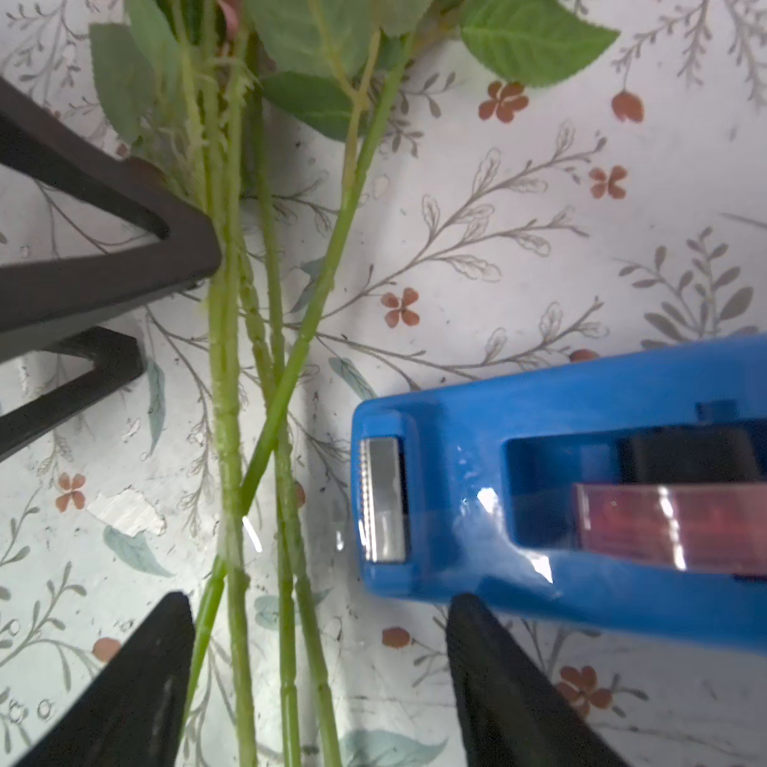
- TCP correction for the floral table sheet at 702,193: 11.7 cm right; 7.6 cm up
- the blue tape dispenser at 698,491 z-depth: 7.2 cm
- side offset the blue tape dispenser at 698,491: 6.3 cm right
